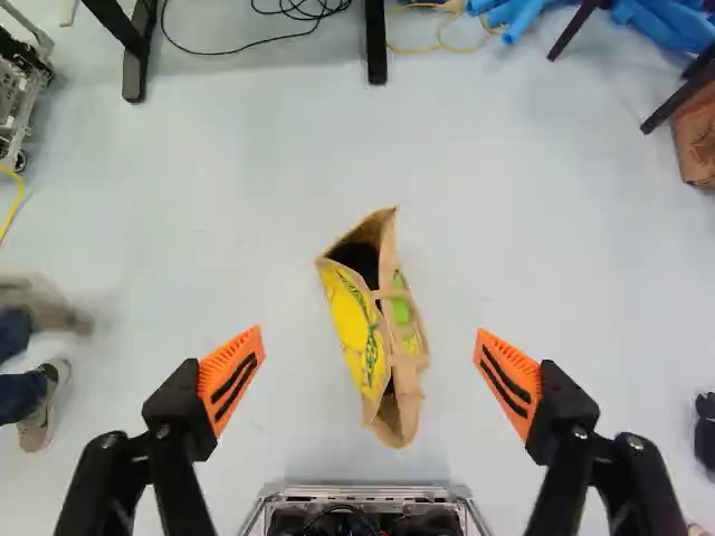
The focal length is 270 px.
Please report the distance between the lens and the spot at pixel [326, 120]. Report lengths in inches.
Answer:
Depth: 36.6 in.
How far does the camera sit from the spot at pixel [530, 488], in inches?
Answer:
It's 30.2 in away.
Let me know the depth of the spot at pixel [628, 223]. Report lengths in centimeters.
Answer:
Roughly 88.2 cm from the viewpoint.
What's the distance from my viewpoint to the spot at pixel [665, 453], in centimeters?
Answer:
It's 77.9 cm away.
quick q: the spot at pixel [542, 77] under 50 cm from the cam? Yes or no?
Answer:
No
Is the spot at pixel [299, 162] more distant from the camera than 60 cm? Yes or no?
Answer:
Yes
